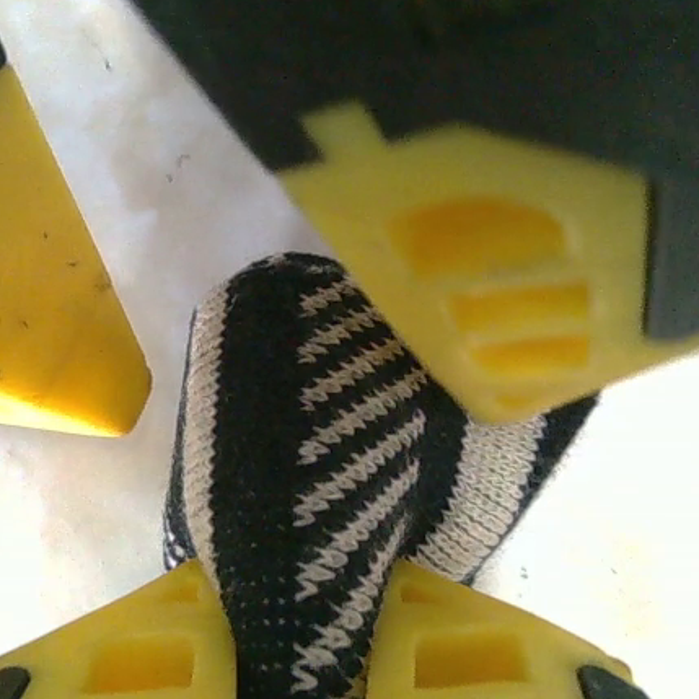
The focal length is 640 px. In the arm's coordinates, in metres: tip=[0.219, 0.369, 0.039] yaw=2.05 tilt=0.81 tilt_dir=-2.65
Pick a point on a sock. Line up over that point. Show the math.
Sock: pixel (326, 463)
Spot straight below the gripper: (278, 599)
Gap right in the picture ~ 0.007 m
Gap up in the picture ~ 0.016 m
Picture right, in the arm's axes = (cos(yaw), sin(yaw)) = (cos(2.05), sin(2.05)) = (-0.461, 0.887)
Picture up, in the arm's axes = (-sin(yaw), cos(yaw)) = (-0.887, -0.461)
Move = gap right * picture right + gap up * picture up = 0.007 * (-0.461, 0.887) + 0.016 * (-0.887, -0.461) = (-0.017, -0.001) m
Target = tip + move = (0.219, 0.369) + (-0.017, -0.001) = (0.202, 0.368) m
Length of the move = sqrt((-0.017)**2 + (-0.001)**2) = 0.017 m
Lined up already (within 0.02 m)? 0.017 < 0.02, so yes
